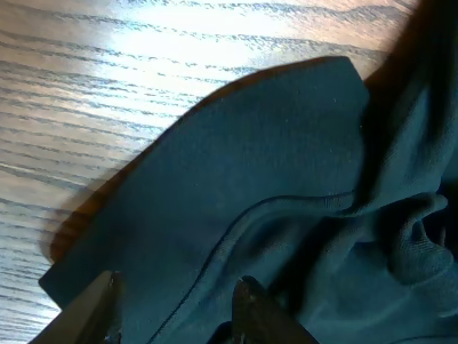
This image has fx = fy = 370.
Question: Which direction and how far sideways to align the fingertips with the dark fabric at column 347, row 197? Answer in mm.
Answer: 79 right

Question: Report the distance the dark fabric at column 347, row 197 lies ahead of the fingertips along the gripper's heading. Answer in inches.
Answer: 3.0

